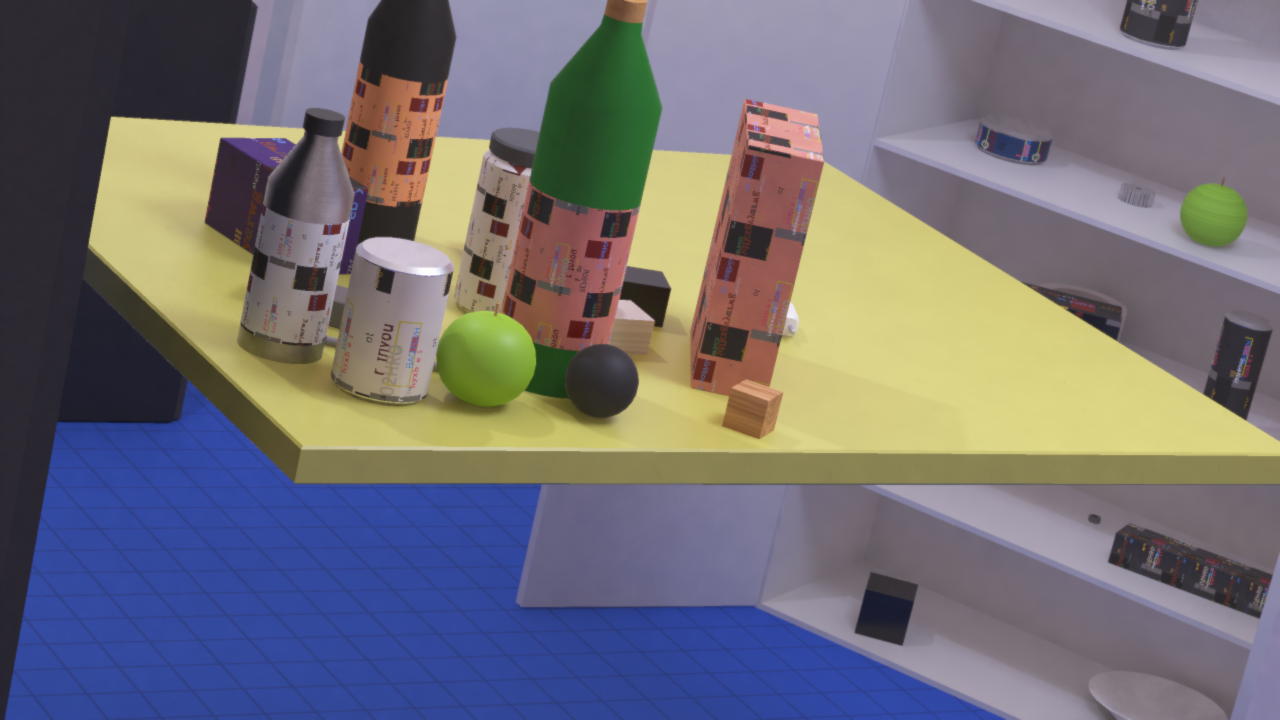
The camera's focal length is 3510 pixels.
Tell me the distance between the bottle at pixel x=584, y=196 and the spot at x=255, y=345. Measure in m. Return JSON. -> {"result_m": 0.27}
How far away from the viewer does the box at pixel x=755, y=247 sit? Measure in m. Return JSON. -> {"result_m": 2.77}
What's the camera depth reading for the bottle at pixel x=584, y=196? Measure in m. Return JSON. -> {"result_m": 2.66}
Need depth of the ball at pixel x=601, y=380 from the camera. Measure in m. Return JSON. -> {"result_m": 2.65}
